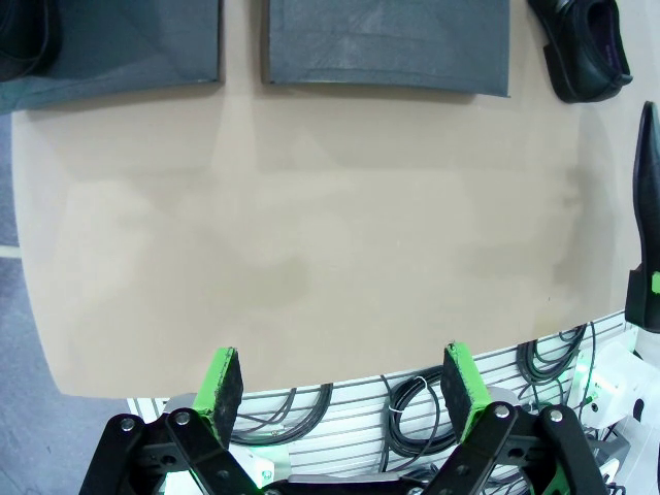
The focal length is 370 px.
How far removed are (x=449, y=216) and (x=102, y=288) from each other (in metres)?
0.354

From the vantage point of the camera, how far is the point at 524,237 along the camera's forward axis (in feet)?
1.273

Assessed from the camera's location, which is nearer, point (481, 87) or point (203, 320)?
point (481, 87)

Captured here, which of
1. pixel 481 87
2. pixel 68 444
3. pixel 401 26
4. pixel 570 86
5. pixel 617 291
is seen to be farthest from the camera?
pixel 68 444

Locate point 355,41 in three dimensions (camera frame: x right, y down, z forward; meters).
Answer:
(0.020, -0.162, 0.256)

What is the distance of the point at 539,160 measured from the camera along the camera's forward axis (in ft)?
1.235

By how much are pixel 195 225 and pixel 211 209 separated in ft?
0.068

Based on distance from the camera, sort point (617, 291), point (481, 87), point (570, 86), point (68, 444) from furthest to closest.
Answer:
point (68, 444) > point (617, 291) > point (570, 86) > point (481, 87)

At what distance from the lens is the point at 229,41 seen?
0.976 feet

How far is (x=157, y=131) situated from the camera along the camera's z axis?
301mm

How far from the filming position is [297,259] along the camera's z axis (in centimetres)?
34.6

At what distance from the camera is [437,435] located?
581 millimetres

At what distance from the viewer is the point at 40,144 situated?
278 mm

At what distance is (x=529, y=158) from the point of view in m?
0.373

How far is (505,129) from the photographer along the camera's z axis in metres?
0.362

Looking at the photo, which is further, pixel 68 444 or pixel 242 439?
pixel 68 444

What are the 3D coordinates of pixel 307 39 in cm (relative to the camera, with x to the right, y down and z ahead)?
(-1.6, -16.0, 25.0)

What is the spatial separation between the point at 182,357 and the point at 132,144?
210 mm

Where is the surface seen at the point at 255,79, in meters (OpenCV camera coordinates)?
(-0.067, -0.155, 0.309)

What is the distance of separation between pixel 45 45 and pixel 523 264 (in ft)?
1.678

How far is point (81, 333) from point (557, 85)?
60.2 cm

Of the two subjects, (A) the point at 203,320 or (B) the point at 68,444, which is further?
(B) the point at 68,444

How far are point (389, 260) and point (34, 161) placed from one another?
37.5 centimetres
